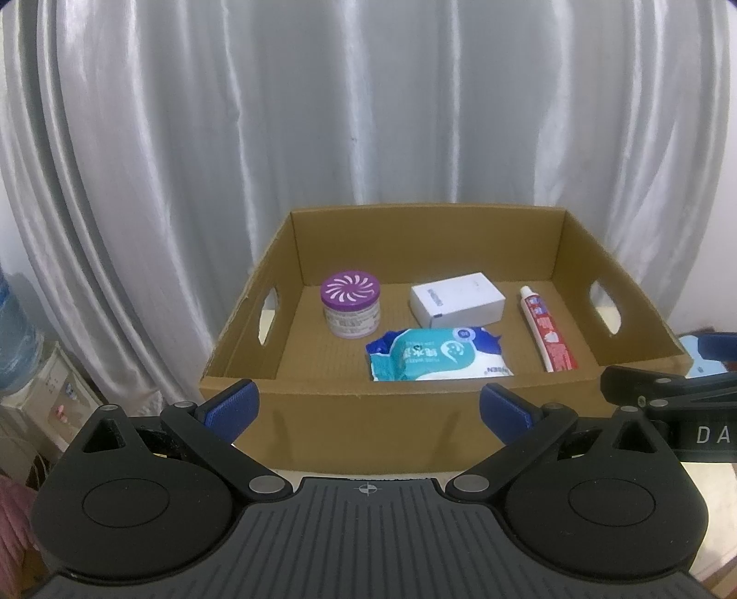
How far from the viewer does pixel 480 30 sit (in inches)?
11.45

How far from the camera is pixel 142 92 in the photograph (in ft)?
0.984

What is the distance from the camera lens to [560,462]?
0.063 metres

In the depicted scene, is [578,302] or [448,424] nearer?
[448,424]

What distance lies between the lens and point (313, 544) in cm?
4.5

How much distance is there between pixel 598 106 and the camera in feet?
1.077

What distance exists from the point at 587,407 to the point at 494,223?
25.4 cm

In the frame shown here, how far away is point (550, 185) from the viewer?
406 mm

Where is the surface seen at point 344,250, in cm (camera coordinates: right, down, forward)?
(-4.2, -7.3, 40.5)

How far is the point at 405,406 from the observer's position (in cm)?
18.9

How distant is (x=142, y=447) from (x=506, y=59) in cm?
47.2

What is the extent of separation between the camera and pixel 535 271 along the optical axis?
414 millimetres

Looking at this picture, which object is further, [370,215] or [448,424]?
[370,215]

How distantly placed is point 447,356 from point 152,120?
469 mm

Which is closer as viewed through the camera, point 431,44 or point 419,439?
point 419,439

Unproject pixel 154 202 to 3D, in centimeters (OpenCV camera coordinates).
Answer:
(-32.1, -15.5, 39.0)

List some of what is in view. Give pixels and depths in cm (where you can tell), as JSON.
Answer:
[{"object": "open cardboard box", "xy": [369, 415], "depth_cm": 19.3}, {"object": "white carton", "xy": [456, 299], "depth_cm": 35.8}, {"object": "red toothpaste tube", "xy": [548, 334], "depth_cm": 32.5}, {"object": "purple-lidded jar", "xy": [351, 304], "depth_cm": 33.7}, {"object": "water dispenser", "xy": [42, 387]}]

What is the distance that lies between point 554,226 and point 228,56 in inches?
18.82
